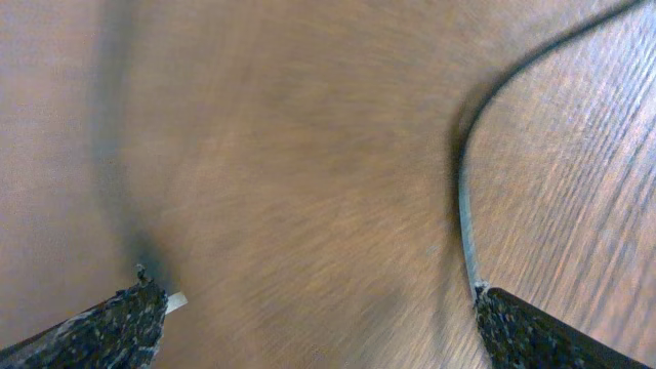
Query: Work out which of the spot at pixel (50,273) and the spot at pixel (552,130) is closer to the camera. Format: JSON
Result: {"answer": "spot at pixel (552,130)"}
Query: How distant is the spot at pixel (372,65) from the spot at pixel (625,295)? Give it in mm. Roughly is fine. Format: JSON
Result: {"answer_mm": 118}
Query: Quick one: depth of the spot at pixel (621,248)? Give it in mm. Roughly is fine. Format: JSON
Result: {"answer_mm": 110}
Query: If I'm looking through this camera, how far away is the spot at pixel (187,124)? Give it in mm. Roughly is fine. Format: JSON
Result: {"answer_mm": 150}
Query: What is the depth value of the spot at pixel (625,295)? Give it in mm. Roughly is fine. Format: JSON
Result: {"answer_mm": 110}
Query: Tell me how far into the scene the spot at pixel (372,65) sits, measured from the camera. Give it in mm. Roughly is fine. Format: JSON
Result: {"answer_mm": 127}
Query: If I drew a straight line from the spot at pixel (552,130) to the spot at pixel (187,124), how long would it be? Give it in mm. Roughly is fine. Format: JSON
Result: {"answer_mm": 146}
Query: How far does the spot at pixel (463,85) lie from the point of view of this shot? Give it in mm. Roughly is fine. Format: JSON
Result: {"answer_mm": 119}
